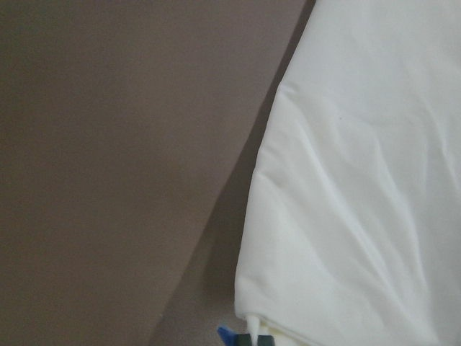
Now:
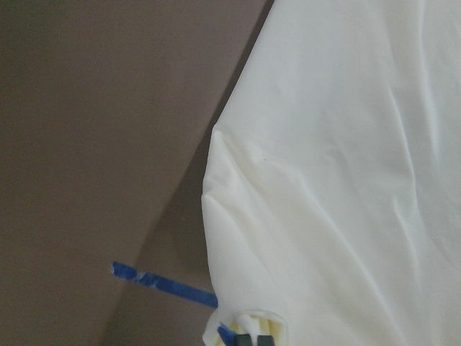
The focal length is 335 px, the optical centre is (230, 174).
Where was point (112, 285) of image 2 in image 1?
out of view
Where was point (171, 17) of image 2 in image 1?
[176, 59]
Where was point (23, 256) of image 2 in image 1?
out of view
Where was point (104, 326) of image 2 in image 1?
out of view
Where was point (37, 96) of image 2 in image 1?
[11, 145]
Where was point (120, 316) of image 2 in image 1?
out of view
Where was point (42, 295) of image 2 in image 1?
out of view
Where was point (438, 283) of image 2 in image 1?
out of view
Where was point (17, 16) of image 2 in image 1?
out of view
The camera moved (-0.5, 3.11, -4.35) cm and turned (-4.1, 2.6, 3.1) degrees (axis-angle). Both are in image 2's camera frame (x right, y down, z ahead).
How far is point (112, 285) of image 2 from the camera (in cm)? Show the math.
Same point in image 1: out of view, so can't triangulate
Depth by eye ≈ 24.2 cm
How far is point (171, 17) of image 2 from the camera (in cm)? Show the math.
Same point in image 1: (176, 59)
Lens distortion: small
With the camera's turn undone = (176, 59) rotated by (4.1, -2.6, -3.1) degrees = (151, 34)
Parallax in x = 151 − 171 = -20 px
Pixels from centre = 151 − 230 = -79 px
Depth = (focal length × move right − pixels from centre × move ahead) ÷ parallax = (335 × (-0.5) − (-79) × (-4.35)) ÷ (-20) = (-167.5 − 343.65) ÷ (-20) = -511.15 ÷ (-20) = 25.6 cm
